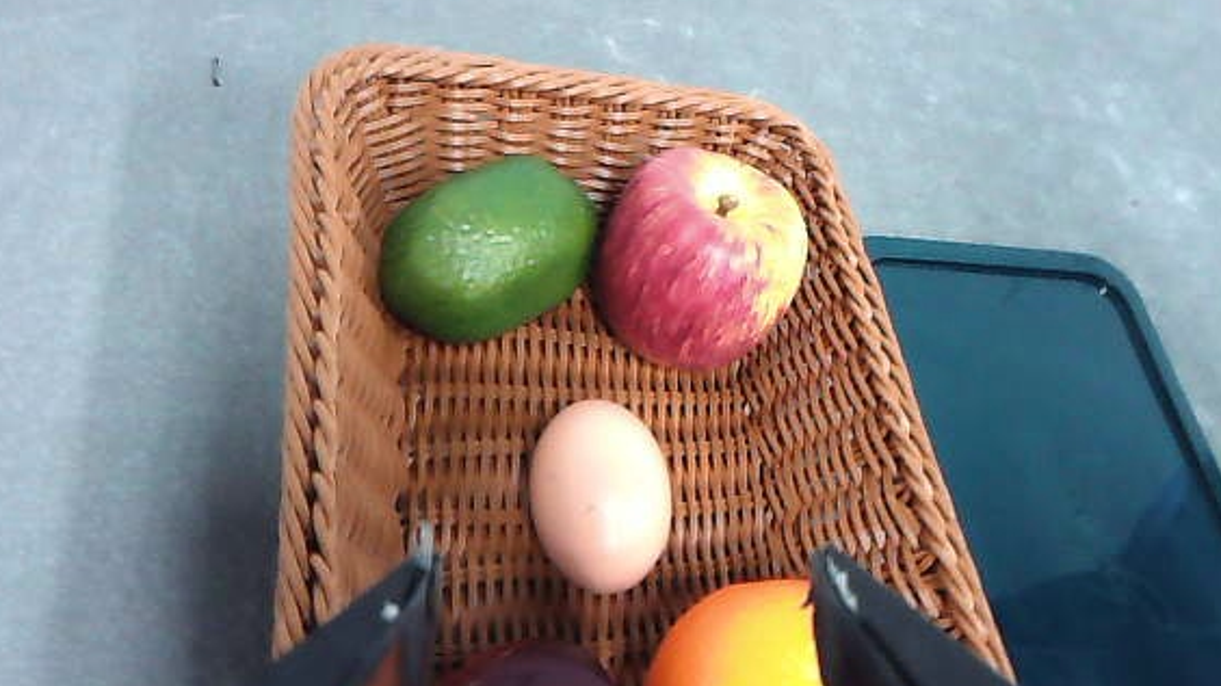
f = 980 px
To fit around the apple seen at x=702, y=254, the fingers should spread 6.6 cm.
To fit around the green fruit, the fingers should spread 5.1 cm.
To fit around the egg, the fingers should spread 4.2 cm.
